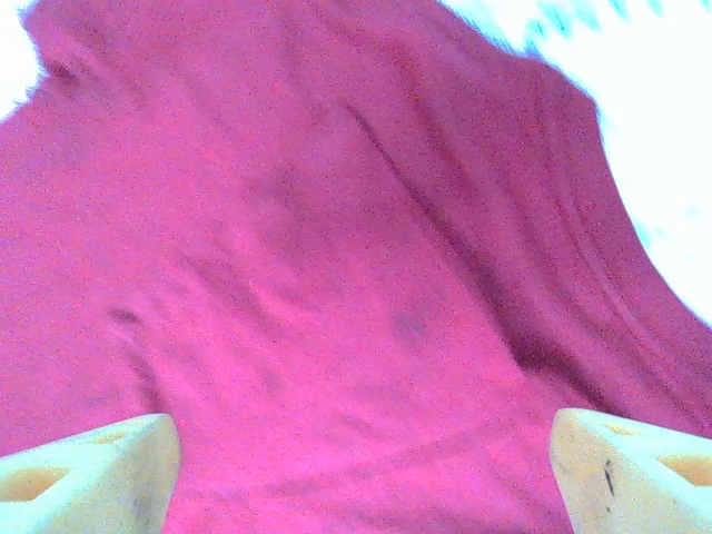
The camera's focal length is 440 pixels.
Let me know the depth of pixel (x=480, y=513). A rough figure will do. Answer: 200 mm
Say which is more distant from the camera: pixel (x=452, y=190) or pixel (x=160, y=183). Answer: Pixel (x=160, y=183)
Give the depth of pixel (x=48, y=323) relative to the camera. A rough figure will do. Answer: 282 mm
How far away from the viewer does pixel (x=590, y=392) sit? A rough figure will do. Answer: 193 mm
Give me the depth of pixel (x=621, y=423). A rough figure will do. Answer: 82 mm
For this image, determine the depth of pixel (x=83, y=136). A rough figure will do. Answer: 291 mm
